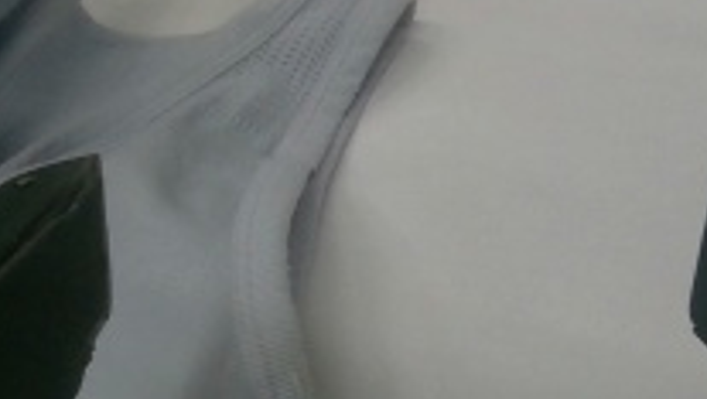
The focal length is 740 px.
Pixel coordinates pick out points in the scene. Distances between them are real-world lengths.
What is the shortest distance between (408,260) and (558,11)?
138 mm

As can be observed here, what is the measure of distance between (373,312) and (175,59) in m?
0.139

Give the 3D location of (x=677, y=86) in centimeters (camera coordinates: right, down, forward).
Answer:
(11.5, -4.0, 26.5)

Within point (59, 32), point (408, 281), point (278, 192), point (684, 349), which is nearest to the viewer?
point (684, 349)

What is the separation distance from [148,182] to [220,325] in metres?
0.063

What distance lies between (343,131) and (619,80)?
4.02 inches

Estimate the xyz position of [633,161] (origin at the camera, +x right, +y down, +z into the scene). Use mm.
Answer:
(91, -13, 244)

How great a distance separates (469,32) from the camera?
0.974 ft

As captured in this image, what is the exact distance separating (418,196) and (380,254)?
1.02 inches

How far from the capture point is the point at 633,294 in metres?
0.211

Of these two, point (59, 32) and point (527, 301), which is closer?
point (527, 301)

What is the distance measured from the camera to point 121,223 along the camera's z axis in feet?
0.777

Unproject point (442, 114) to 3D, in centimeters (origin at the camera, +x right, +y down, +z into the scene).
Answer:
(3.2, -3.1, 26.7)

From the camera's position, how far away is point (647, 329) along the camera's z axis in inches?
8.03

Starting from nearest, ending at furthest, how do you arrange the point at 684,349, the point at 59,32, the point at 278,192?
1. the point at 684,349
2. the point at 278,192
3. the point at 59,32

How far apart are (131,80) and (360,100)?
0.089 metres

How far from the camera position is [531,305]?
0.212 meters

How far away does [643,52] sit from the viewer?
28.0 centimetres

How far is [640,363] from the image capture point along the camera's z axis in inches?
7.79

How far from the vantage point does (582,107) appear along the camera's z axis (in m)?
0.263

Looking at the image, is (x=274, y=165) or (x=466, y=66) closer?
(x=274, y=165)

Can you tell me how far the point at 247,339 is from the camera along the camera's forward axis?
20.6 cm

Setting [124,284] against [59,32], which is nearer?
[124,284]
